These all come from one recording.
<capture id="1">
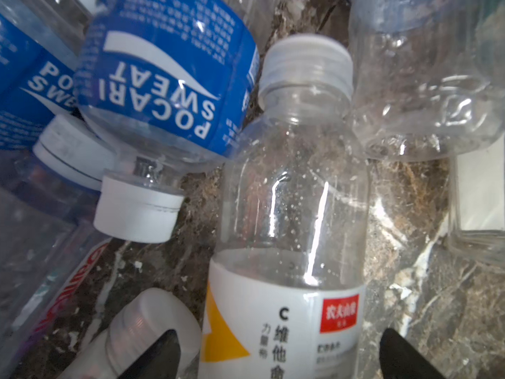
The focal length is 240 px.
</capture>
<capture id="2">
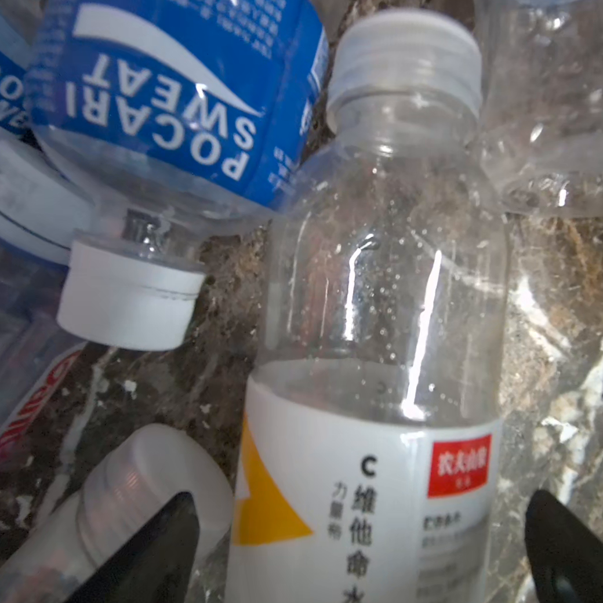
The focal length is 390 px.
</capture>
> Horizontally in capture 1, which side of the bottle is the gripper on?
right
